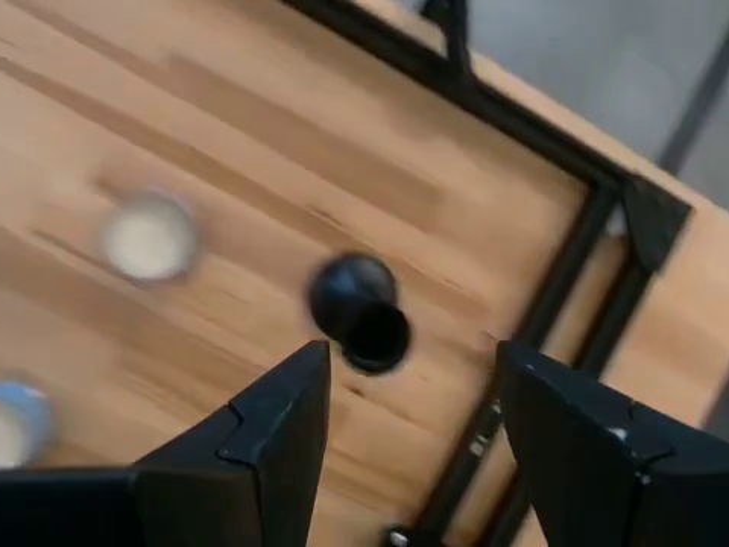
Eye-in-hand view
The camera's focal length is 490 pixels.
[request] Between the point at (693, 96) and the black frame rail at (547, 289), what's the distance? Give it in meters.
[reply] About 1.352 m.
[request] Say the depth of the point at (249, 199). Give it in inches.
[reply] About 14.5 in.
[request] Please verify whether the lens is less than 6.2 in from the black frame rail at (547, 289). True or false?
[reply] False.
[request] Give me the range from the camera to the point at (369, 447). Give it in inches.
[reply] About 15.4 in.
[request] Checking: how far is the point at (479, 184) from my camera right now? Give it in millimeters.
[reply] About 386 mm.
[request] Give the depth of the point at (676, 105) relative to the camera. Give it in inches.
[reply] About 53.2 in.
